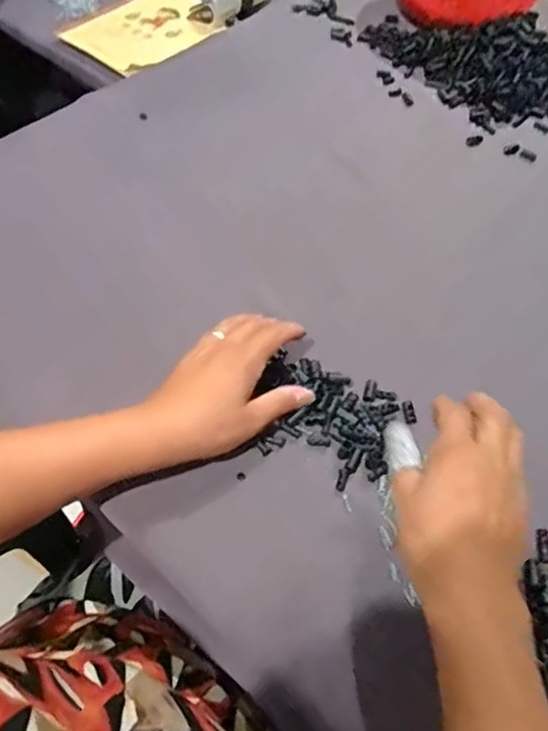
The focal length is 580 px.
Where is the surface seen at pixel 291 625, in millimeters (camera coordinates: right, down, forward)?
(11, 179, 395)

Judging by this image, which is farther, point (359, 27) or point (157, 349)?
point (359, 27)

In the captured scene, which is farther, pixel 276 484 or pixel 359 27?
pixel 359 27

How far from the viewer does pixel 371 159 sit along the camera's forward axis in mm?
664

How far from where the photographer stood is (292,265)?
59.8 centimetres

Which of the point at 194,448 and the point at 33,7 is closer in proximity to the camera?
the point at 194,448

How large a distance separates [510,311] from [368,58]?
0.428 meters

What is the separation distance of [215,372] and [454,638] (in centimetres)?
22.5

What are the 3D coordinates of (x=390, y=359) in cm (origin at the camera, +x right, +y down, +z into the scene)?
(11.6, -0.3, 60.4)

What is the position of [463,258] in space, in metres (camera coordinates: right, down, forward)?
(0.196, -0.109, 0.634)

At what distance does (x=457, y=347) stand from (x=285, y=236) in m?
0.207

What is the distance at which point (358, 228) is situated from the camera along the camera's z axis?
62.4 cm

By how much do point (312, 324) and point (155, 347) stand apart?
16.0 centimetres

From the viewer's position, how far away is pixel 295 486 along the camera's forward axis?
0.436m

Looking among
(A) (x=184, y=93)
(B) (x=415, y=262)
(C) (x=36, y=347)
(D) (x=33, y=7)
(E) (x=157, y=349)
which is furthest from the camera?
(D) (x=33, y=7)

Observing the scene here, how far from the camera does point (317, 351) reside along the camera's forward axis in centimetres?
59.5

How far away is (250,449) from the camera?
1.482ft

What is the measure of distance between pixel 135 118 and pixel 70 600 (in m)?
0.520

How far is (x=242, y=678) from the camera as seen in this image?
1.330 ft

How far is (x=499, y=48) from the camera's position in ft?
2.596

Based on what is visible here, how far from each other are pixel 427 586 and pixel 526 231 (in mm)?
450

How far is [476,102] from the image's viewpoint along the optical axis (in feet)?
2.546

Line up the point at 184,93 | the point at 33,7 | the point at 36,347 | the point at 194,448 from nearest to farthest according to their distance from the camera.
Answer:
the point at 194,448, the point at 36,347, the point at 184,93, the point at 33,7
